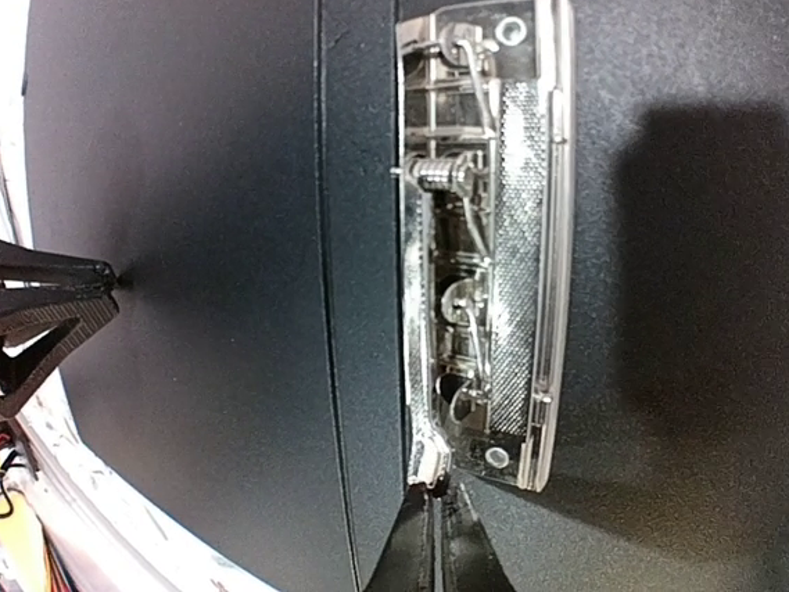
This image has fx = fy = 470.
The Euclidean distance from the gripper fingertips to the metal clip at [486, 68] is 8.7 cm.
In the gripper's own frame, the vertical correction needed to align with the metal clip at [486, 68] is 8.4 cm up.
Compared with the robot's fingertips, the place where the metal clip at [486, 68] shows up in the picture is higher.
